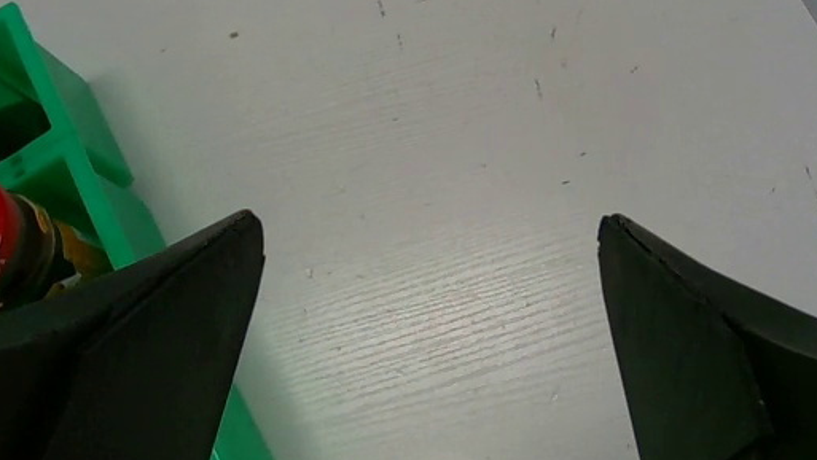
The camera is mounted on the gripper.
fingertip distance (the red-lidded jar) - 21.5 centimeters
TCP to the green tray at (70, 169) along tool axis - 12.5 centimeters
left or right from the gripper to the green tray - Left
